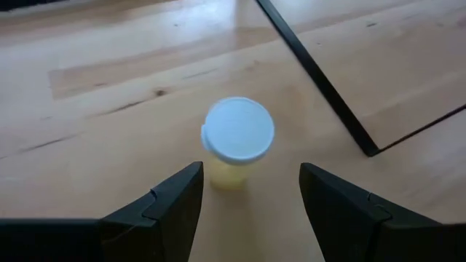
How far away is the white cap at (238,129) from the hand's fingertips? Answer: 3 centimeters
